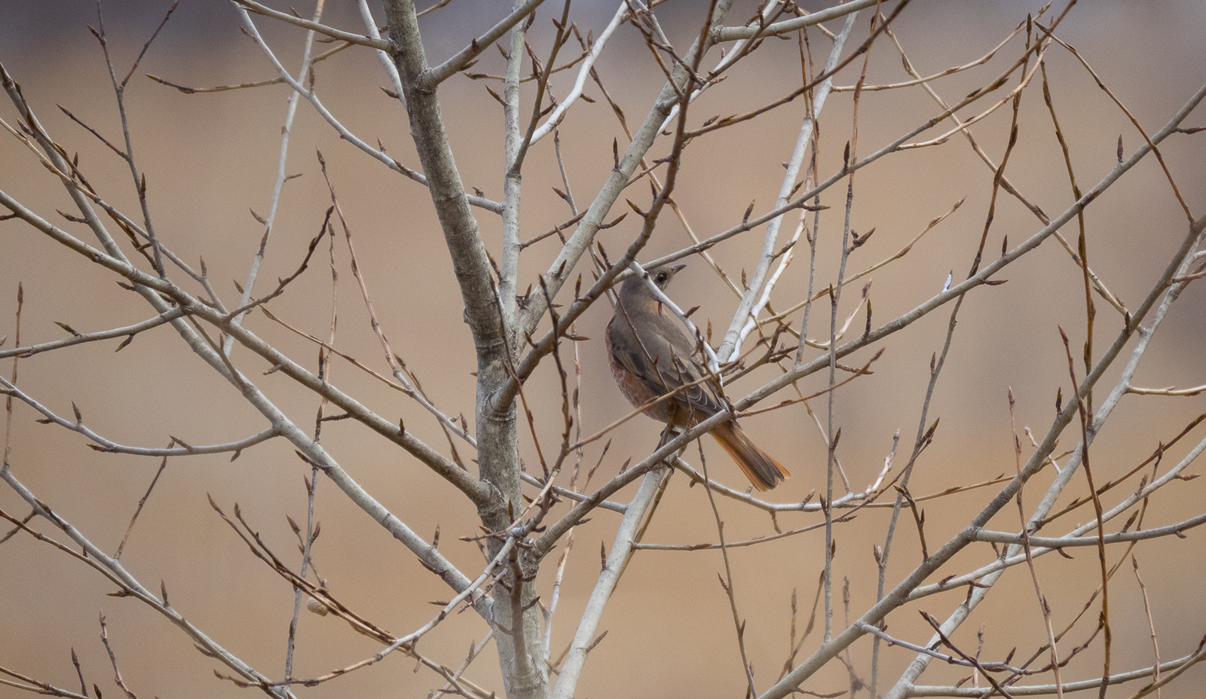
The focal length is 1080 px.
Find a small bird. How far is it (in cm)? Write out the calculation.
Pixel: (673, 369)
Edge pixels: (618, 294), (765, 489)
Apparent size = sqrt((765 - 618)^2 + (489 - 294)^2) = 244 px
True size: about 19.5 cm
Distance = focal length * true size / apparent size = 1080 * 19.5 / 244 = 86.3 cm
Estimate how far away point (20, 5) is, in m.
1.149
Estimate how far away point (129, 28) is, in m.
1.167
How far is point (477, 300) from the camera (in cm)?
53.8
